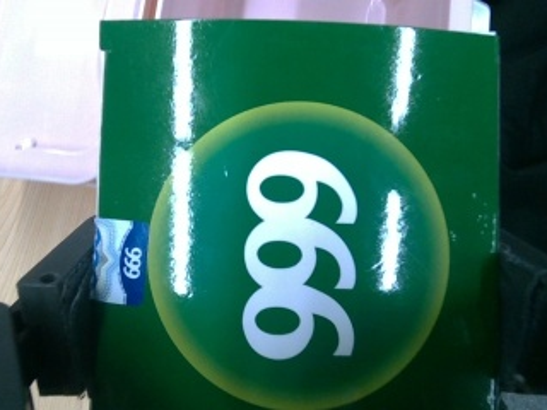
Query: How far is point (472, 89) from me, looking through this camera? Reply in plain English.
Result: That's 7.4 centimetres.
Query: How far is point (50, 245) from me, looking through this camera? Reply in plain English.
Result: That's 30.5 centimetres.
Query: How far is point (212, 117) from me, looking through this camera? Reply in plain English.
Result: That's 7.0 centimetres.
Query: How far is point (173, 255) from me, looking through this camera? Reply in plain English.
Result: That's 7.0 centimetres.
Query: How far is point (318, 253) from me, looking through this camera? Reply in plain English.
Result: That's 7.1 centimetres.
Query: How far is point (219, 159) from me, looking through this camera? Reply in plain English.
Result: That's 7.0 centimetres.
